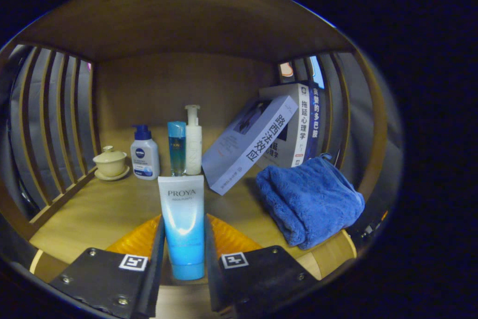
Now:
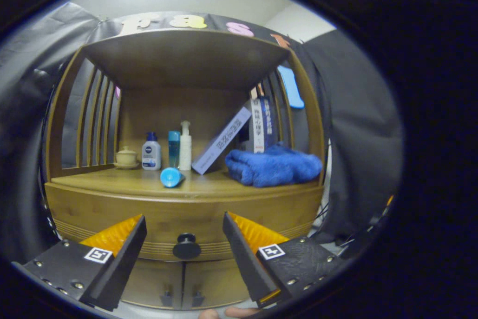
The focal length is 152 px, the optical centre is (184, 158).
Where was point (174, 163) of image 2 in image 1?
[179, 166]
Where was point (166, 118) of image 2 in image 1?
[161, 96]
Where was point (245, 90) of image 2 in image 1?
[274, 62]
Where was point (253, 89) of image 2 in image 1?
[288, 63]
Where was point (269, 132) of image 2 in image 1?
[314, 135]
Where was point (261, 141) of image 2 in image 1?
[303, 147]
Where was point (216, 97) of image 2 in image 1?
[233, 67]
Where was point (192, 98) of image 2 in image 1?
[198, 67]
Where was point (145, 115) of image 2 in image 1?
[130, 94]
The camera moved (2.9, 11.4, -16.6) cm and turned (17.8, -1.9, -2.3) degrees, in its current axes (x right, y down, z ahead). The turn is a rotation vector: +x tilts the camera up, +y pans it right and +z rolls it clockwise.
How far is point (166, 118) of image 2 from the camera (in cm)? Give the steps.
Match in image 1: (161, 96)
Lens distortion: too large to triangulate
Estimated depth ≈ 56.7 cm
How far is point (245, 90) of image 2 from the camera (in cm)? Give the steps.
Match in image 1: (274, 62)
Lens distortion: too large to triangulate
Estimated depth ≈ 54.7 cm
